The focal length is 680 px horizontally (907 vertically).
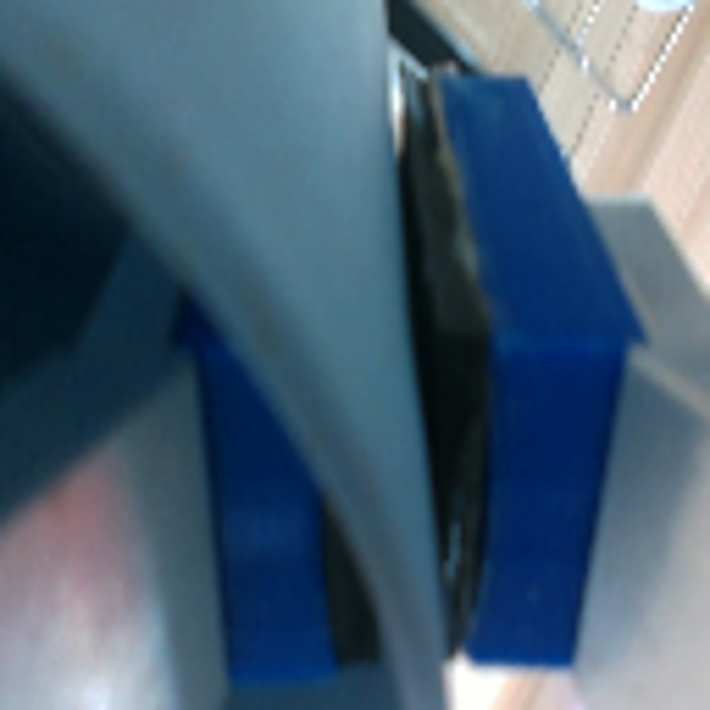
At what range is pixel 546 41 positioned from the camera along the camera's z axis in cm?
36.0

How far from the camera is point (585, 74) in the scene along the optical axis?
368 millimetres

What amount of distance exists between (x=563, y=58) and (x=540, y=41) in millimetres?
14

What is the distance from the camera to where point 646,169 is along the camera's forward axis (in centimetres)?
39.2

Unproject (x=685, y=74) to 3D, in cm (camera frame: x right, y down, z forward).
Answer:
(18.0, -11.4, 37.8)

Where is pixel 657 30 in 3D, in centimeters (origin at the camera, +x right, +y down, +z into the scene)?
(16.0, -12.8, 36.6)

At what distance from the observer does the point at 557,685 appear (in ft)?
1.691

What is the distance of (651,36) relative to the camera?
0.367 meters

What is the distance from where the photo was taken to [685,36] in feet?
1.216

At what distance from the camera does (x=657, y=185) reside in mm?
396

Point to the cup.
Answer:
[335,363]

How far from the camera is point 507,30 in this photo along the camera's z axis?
14.03 inches
